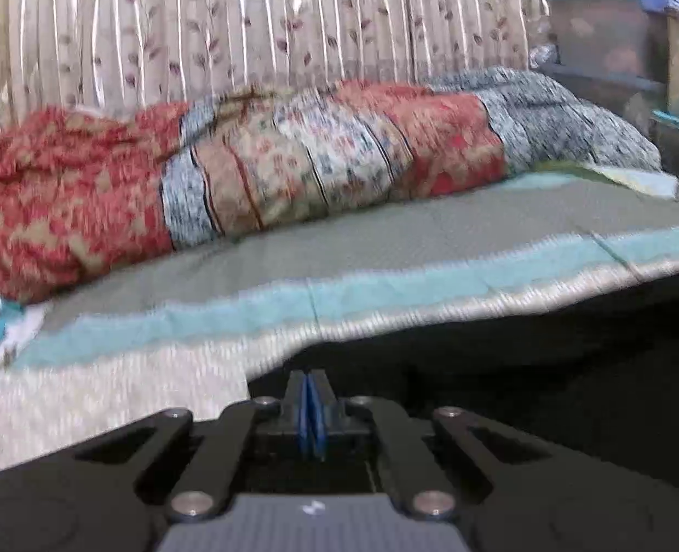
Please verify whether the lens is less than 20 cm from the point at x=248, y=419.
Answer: yep
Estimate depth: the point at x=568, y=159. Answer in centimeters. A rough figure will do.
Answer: 81 cm
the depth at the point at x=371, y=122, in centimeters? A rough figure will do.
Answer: 73 cm
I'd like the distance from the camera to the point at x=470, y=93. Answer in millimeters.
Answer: 810 mm
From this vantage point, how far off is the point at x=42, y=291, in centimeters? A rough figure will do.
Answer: 58 cm
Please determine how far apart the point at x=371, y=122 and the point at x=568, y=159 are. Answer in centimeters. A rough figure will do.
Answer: 47 cm
